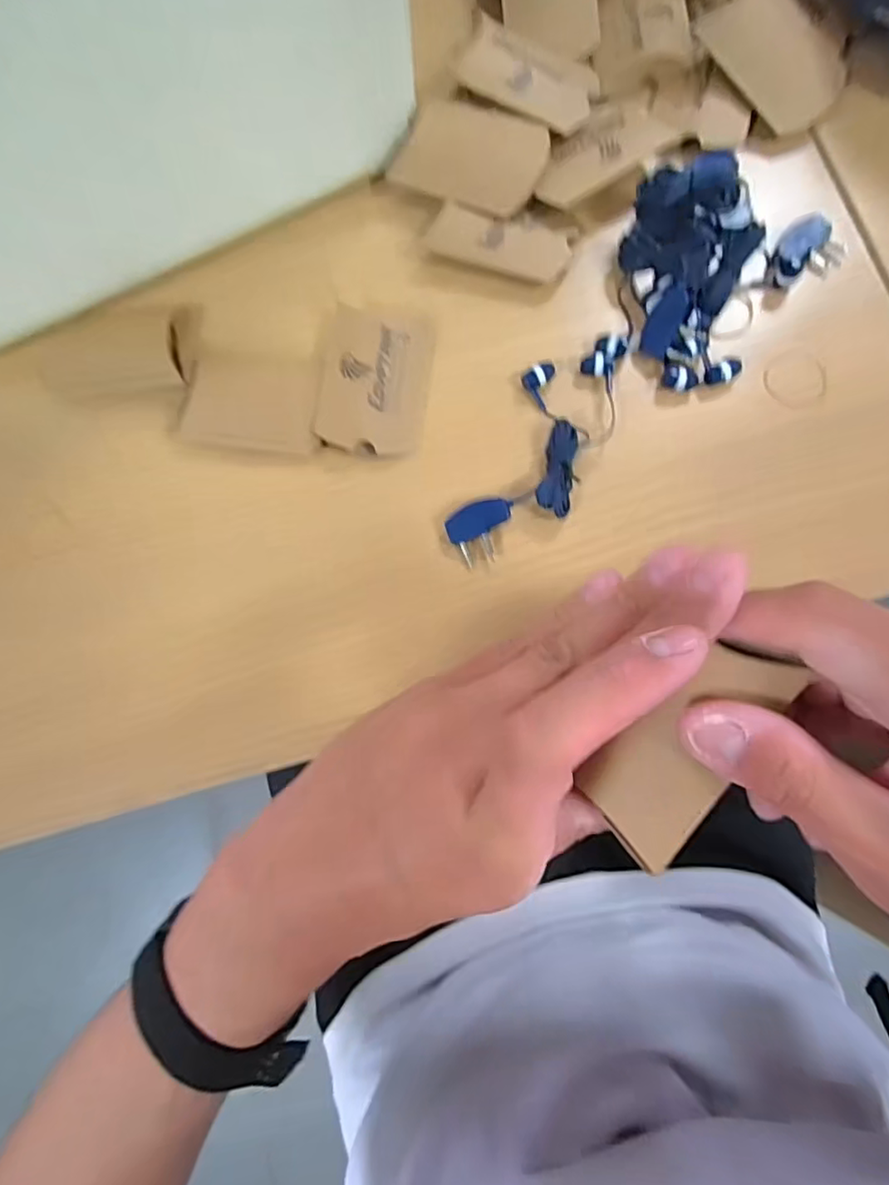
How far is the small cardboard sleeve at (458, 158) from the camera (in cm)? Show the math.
Edges: (405, 136), (540, 177)
True span ≈ 8.3 cm
Apparent span = √((540 - 405)² + (177 - 136)²) = 141 px
Focal length ≈ 590 px
Depth = focal length × true span / apparent span = 590 × 8.3 / 141 = 34.7 cm
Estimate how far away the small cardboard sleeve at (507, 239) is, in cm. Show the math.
Edges: (430, 224), (570, 264)
True span ≈ 8.4 cm
Apparent span = √((570 - 430)² + (264 - 224)²) = 146 px
Depth = focal length × true span / apparent span = 590 × 8.4 / 146 = 33.9 cm
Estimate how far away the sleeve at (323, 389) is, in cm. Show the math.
Edges: (189, 381), (430, 381)
True span ≈ 13.6 cm
Apparent span = 430 - 189 = 241 px
Depth = focal length × true span / apparent span = 590 × 13.6 / 241 = 33.3 cm
